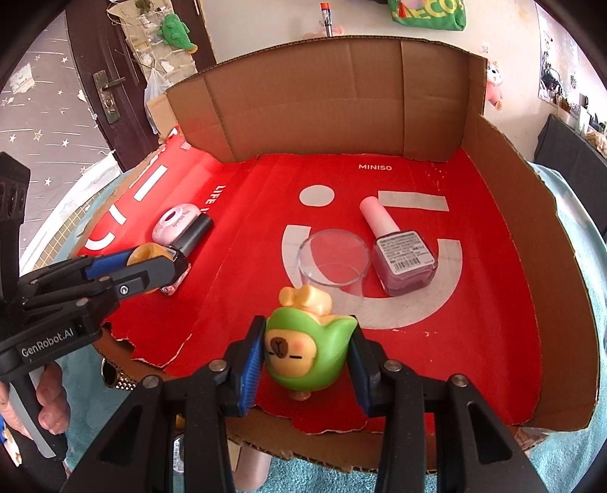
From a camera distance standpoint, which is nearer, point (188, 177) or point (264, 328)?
point (264, 328)

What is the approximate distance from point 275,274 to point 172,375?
9.6 cm

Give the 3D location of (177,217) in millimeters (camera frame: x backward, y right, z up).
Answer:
(-187, -116, 42)

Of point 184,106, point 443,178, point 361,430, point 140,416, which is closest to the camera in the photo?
point 140,416

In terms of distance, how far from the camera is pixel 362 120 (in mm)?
204

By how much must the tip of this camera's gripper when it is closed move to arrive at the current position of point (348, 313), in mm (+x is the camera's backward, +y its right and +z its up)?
(-5, 25, 7)

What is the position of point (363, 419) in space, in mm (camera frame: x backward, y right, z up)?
(-90, 28, -75)

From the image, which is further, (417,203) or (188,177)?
(188,177)

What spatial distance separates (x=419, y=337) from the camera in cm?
11.7

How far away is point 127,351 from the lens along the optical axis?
0.113 m

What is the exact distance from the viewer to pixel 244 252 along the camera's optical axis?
17.6cm

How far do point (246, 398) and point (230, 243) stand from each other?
0.138 metres

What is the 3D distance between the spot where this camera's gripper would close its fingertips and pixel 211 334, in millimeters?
62

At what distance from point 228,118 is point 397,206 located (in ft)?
0.713

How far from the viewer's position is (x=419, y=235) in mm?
135

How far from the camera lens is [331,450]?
66mm

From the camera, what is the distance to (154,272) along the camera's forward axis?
4.82 inches

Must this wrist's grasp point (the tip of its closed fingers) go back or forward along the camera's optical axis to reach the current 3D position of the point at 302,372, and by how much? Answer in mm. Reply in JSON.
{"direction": "back", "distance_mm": 44}

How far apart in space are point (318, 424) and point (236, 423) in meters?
0.036

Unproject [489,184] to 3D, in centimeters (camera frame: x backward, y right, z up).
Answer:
(-13.9, 15.4, 6.6)

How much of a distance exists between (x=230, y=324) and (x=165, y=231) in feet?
0.358

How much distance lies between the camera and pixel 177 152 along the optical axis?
254 mm

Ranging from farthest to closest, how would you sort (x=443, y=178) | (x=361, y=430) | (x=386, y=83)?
1. (x=443, y=178)
2. (x=386, y=83)
3. (x=361, y=430)

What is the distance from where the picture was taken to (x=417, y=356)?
0.364ft

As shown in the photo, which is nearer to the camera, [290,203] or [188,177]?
[290,203]

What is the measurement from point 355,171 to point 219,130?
0.178m

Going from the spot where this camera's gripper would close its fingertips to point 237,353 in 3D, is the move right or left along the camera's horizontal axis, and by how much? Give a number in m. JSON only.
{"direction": "left", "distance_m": 0.027}
